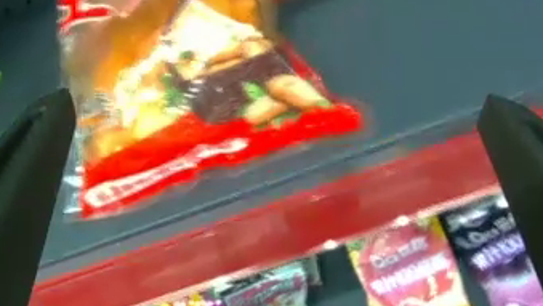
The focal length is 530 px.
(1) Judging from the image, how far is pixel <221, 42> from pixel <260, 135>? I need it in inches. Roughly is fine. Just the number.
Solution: 2
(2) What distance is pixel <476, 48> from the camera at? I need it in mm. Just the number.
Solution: 303
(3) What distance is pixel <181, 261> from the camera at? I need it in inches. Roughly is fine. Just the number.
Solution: 12
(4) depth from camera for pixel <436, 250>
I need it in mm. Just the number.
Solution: 629
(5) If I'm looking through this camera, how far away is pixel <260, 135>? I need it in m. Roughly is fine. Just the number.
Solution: 0.29
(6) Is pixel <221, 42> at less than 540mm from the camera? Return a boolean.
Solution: True
